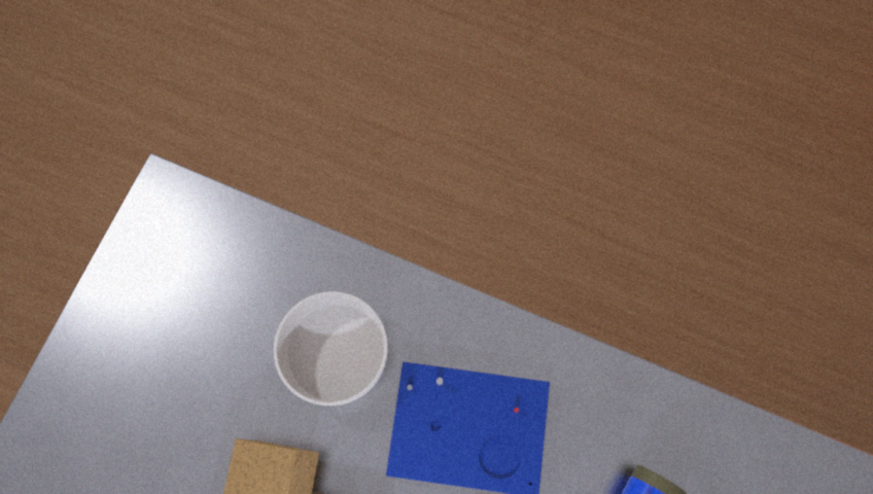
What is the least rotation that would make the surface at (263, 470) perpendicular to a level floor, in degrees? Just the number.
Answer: 64
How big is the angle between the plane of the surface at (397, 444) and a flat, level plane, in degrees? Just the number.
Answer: 0
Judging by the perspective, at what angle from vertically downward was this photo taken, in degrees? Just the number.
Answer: 14
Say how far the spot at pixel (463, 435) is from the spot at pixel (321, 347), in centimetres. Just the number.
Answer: 20
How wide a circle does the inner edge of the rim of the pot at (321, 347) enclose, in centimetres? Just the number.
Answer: 12
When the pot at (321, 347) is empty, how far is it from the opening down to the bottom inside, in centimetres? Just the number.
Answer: 5
